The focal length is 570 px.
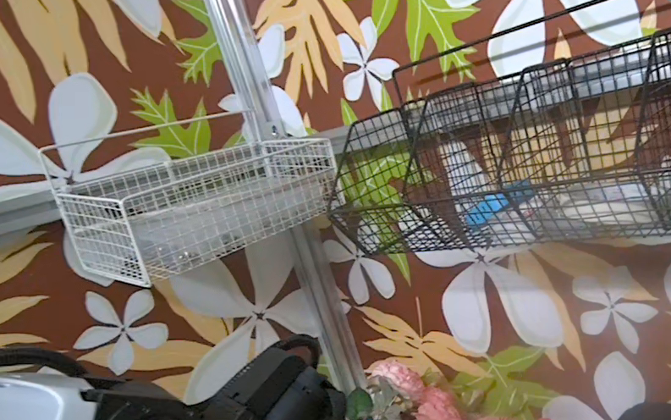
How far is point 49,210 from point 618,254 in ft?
2.005

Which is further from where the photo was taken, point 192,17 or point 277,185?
point 192,17

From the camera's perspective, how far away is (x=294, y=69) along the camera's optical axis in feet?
2.783

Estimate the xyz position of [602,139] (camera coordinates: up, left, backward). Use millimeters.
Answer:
(67, -258, -520)

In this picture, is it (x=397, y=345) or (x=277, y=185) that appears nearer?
(x=277, y=185)

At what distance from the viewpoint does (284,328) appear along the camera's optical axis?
91.2 centimetres

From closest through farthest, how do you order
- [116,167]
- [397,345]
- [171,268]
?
[171,268] < [116,167] < [397,345]

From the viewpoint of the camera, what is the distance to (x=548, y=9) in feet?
1.745

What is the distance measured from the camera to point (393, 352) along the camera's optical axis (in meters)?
0.876

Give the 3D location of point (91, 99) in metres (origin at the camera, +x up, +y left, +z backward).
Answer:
(0.111, 0.262, -0.791)

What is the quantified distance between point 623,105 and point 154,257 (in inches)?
19.11

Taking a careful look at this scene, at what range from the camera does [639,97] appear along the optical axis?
48.2 cm

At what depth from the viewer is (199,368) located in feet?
2.723

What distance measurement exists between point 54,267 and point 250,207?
21.9 cm

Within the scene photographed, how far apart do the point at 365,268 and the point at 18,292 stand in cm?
39.5

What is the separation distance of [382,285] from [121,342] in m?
0.327

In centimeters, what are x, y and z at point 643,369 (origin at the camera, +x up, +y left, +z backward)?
(-16.1, -33.4, -55.1)

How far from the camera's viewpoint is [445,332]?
77.5 centimetres

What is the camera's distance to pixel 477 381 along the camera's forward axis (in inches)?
29.69

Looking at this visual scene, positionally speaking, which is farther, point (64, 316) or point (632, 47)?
point (64, 316)

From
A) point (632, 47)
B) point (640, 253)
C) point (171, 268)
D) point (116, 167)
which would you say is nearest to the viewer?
point (632, 47)

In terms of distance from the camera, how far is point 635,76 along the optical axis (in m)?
0.459

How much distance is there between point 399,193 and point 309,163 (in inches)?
4.62
